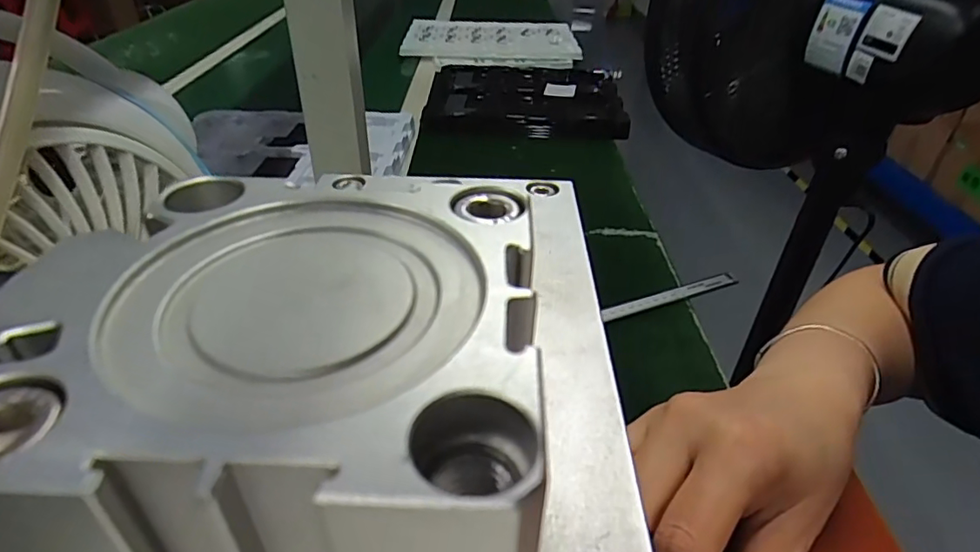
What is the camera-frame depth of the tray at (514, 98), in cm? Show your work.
Opposite edges: (423, 110), (629, 116)
Real size across the view ≈ 35.5 cm
Size in the image = √((629 - 423)² + (116 - 110)²) = 206 px
Focal length ≈ 560 px
Distance = focal length · real size / size in the image = 560 · 35.5 / 206 = 96.5 cm
